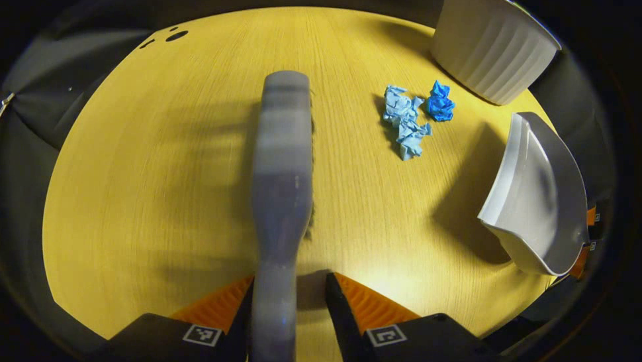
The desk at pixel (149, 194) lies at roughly 14.4 centimeters from the camera.
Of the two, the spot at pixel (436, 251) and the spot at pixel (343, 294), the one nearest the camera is the spot at pixel (343, 294).
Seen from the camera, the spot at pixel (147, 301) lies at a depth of 10.7 centimeters.
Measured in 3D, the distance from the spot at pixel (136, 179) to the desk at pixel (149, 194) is 3.0 centimeters.
